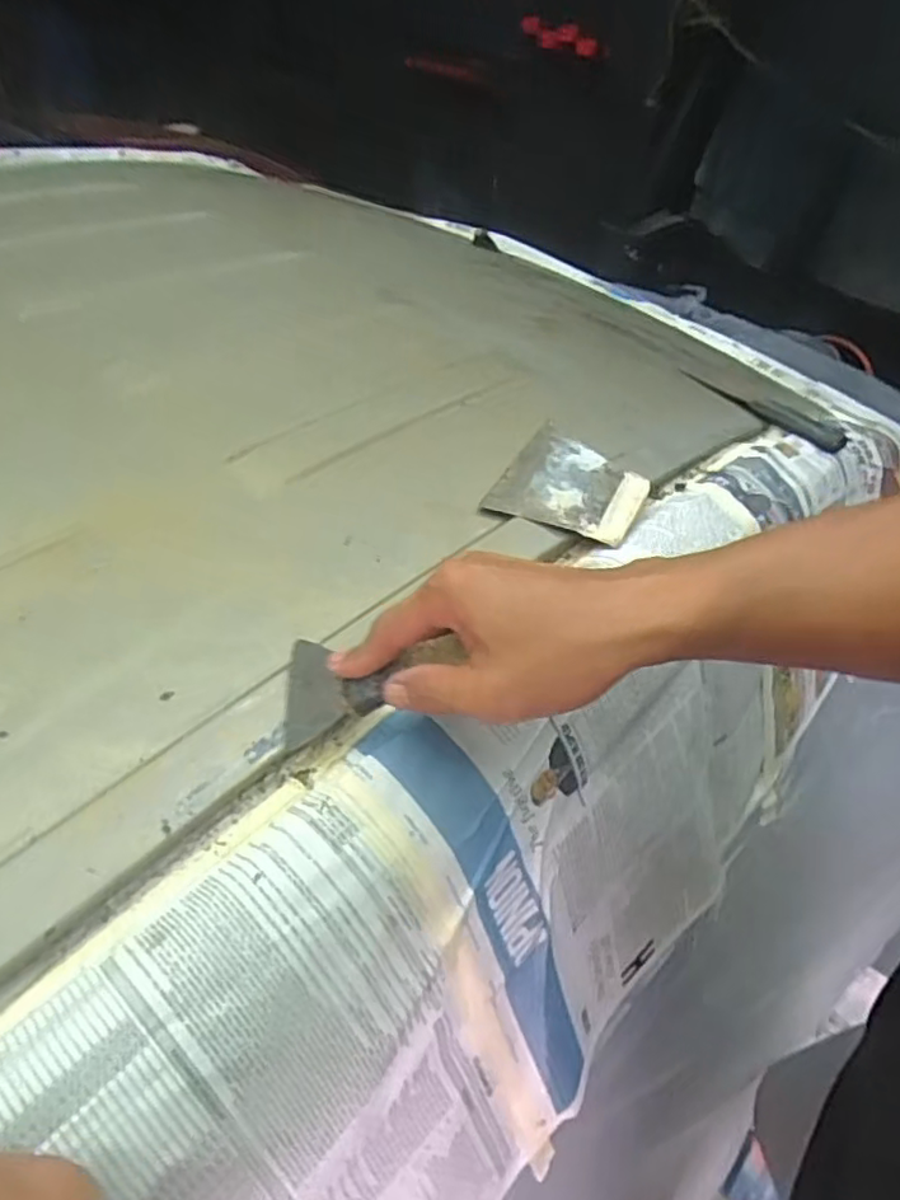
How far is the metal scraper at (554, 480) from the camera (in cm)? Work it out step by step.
Edge pixels: (508, 464), (629, 529)
True size: about 10.4 cm
Size in the image = sqrt((629 - 508)^2 + (529 - 464)^2) = 137 px
Focal length: about 730 px
Depth = focal length * true size / size in the image = 730 * 10.4 / 137 = 55.4 cm
